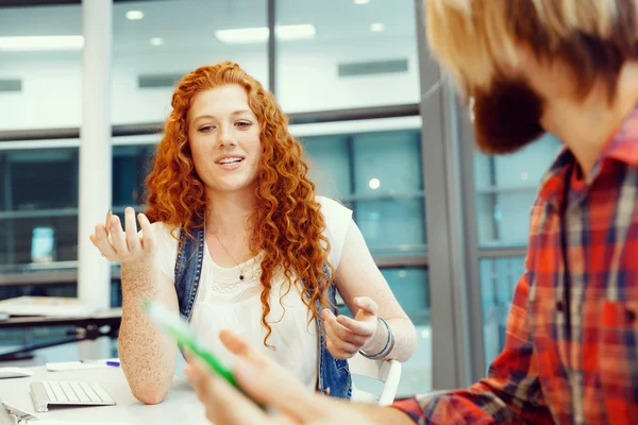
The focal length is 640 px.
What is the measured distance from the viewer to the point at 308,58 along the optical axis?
4070 millimetres

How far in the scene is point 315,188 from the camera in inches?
77.4

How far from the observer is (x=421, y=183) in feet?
12.7

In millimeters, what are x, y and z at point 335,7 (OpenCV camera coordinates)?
(105, -1306, 4098)

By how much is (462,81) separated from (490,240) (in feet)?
10.0

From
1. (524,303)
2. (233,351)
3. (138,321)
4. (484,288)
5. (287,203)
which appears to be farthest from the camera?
(484,288)

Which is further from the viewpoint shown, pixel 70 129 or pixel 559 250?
pixel 70 129

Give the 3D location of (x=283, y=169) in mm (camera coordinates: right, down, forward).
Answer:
(-104, -125, 1866)

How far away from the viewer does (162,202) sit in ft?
6.20

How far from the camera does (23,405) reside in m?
1.44

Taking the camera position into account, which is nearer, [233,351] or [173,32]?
[233,351]

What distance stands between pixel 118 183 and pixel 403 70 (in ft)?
6.34

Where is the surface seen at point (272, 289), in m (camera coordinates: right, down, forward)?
(-0.12, 0.21, 1.73)

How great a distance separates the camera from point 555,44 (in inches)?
27.6

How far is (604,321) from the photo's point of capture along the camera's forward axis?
71cm

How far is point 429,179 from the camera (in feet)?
12.1

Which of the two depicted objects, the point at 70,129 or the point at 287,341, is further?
the point at 70,129

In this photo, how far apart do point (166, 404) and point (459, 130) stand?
270cm

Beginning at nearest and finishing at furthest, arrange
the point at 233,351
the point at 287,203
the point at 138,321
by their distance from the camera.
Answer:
the point at 233,351, the point at 138,321, the point at 287,203

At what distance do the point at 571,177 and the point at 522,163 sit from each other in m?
3.08

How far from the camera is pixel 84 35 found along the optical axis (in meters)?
3.95

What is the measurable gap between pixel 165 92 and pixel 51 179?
0.94 metres

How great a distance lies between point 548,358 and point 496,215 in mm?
3057
